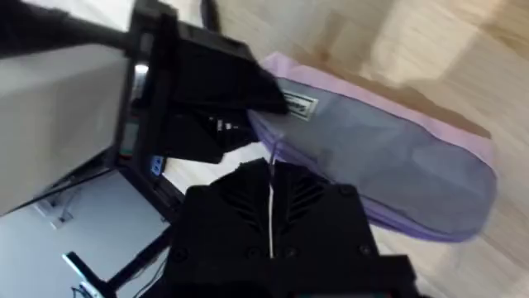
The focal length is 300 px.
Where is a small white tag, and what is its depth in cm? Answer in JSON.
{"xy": [302, 104], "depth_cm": 25.0}
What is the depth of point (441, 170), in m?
0.218
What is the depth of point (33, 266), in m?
2.095
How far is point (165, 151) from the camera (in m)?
0.209
